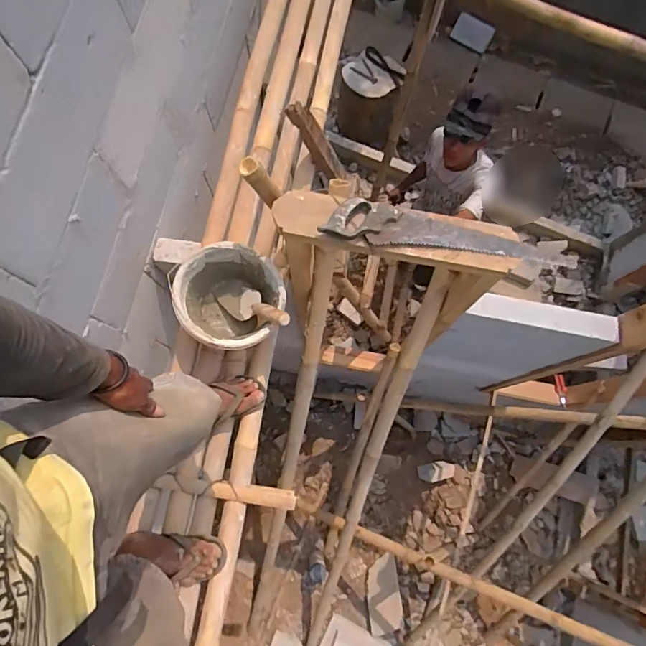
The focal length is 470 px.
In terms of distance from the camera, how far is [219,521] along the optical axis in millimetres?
1191

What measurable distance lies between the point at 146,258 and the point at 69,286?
38.7 centimetres

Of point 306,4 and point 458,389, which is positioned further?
point 458,389

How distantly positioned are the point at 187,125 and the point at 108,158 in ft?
1.628

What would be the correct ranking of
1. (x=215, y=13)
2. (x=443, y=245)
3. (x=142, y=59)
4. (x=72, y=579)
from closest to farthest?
(x=72, y=579)
(x=443, y=245)
(x=142, y=59)
(x=215, y=13)

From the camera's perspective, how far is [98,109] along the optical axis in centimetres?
99.7

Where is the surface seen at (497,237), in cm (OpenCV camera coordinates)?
(38.1, -18.6, 102.4)

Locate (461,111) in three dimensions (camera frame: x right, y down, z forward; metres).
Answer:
(0.544, -0.833, 1.841)

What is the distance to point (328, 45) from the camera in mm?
1495

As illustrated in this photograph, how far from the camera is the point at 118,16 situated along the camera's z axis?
100.3 centimetres

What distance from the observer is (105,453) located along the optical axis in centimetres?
52.3

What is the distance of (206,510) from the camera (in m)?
1.194

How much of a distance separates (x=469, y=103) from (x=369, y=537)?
2133mm

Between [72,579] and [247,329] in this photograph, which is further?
[247,329]

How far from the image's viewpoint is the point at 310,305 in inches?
55.99

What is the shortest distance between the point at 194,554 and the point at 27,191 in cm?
89.2

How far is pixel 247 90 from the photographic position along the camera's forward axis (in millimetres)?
1473

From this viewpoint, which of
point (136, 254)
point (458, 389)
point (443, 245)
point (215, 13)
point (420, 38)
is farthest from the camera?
point (458, 389)

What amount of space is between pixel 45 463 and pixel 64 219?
0.663 m

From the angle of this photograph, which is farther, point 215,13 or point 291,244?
point 215,13

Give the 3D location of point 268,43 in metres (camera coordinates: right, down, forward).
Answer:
(-0.179, -0.923, 1.543)

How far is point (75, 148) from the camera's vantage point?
37.04 inches

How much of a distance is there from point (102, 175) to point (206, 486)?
79.7cm
